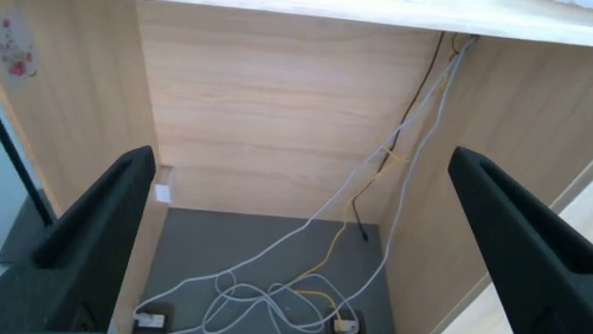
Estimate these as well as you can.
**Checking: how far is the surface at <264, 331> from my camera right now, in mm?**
1146mm

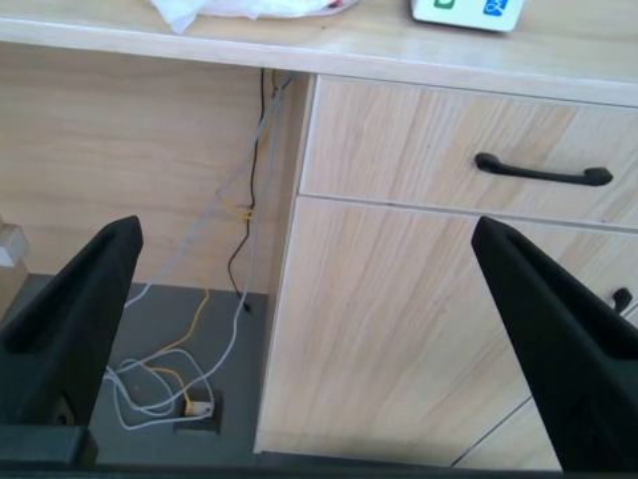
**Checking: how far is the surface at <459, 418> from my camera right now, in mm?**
828mm

